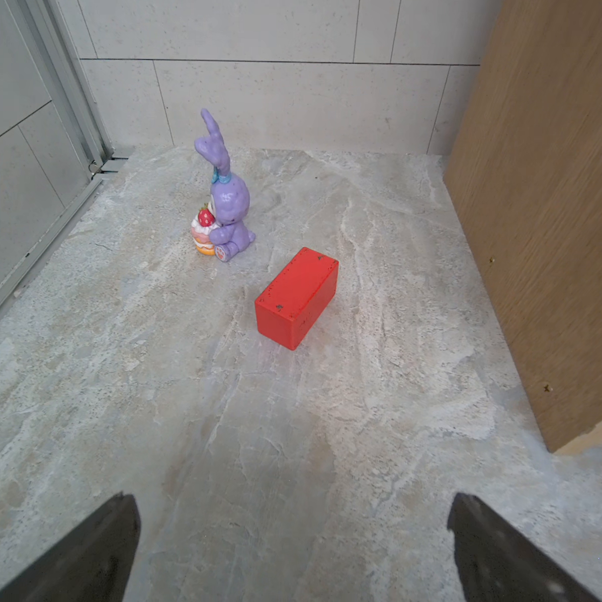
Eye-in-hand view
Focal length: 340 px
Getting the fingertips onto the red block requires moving 0.1cm to the left, 0.5cm up and 11.6cm forward.
